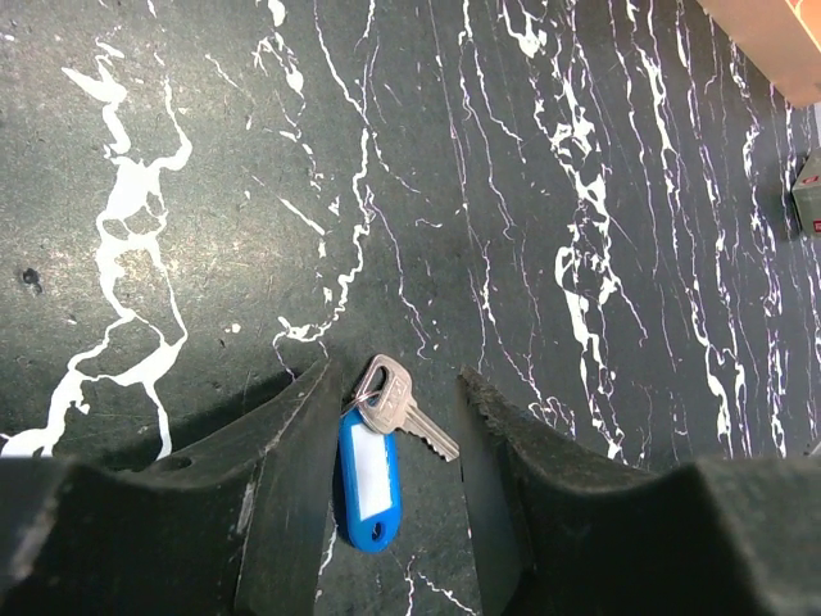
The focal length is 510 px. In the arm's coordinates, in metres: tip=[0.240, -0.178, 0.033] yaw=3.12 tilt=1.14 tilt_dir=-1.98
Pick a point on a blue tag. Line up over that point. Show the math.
Blue tag: at (368, 458)
Going straight down, the gripper lands at: (361, 375)
Offset right in the image ≈ 0.002 m
Offset up in the image ≈ -0.026 m
Image right, in the arm's axes = (cos(yaw), sin(yaw)) = (cos(3.12), sin(3.12)) = (-1.000, 0.022)
Image up, in the arm's axes = (-sin(yaw), cos(yaw)) = (-0.022, -1.000)
Move = offset right · image right + offset up · image up = 0.002 · (-1.000, 0.022) + (-0.026) · (-0.022, -1.000) = (-0.001, 0.026) m
Goal = tip + move = (0.240, -0.178) + (-0.001, 0.026) = (0.239, -0.152) m
Distance to move = √((-0.001)² + 0.026²) = 0.026 m
Lined up before the move (within 0.02 m)? 0.026 ≥ 0.02, so no
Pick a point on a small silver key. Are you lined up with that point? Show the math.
Small silver key: at (394, 410)
Going straight down, the gripper lands at: (361, 375)
Offset right in the image ≈ 0.011 m
Offset up in the image ≈ -0.011 m
Image right, in the arm's axes = (cos(yaw), sin(yaw)) = (cos(3.12), sin(3.12)) = (-1.000, 0.022)
Image up, in the arm's axes = (-sin(yaw), cos(yaw)) = (-0.022, -1.000)
Move = offset right · image right + offset up · image up = 0.011 · (-1.000, 0.022) + (-0.011) · (-0.022, -1.000) = (-0.011, 0.011) m
Goal = tip + move = (0.240, -0.178) + (-0.011, 0.011) = (0.229, -0.167) m
Distance to move = √((-0.011)² + 0.011²) = 0.016 m
Lined up (within 0.02 m)? 0.016 < 0.02, so yes
